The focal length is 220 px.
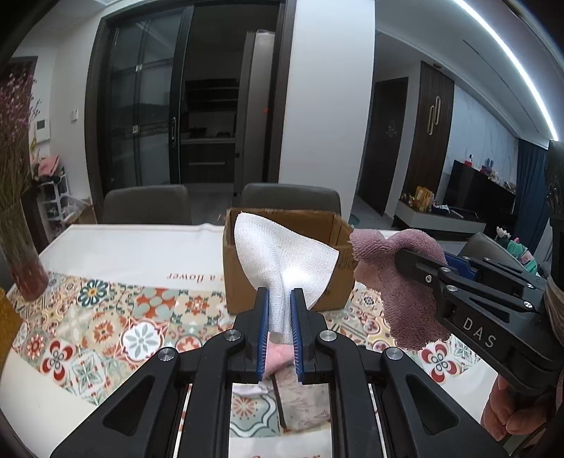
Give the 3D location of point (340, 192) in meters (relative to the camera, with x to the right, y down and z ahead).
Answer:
(0.455, -0.353, 1.544)

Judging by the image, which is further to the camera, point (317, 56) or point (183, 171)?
point (183, 171)

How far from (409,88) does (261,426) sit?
326.3 centimetres

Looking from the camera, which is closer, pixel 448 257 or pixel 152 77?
pixel 448 257

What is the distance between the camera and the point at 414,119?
1.988 meters

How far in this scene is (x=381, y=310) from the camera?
41.3cm

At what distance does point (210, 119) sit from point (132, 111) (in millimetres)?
2168

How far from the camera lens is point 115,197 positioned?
62.2cm

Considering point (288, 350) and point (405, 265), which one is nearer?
point (405, 265)

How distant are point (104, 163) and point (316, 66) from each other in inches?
69.48

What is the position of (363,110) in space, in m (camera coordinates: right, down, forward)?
(0.587, -0.902, 1.232)

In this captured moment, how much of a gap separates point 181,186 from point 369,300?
0.671 m

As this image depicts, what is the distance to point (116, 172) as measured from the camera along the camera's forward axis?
134.5 centimetres

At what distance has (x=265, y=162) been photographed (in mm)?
1496

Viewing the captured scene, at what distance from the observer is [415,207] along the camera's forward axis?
7.299 feet

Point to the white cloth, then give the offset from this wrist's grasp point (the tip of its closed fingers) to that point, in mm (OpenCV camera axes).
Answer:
(282, 260), offset (2, -21, 11)

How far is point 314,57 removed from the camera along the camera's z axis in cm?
102.5

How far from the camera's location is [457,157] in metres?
2.163
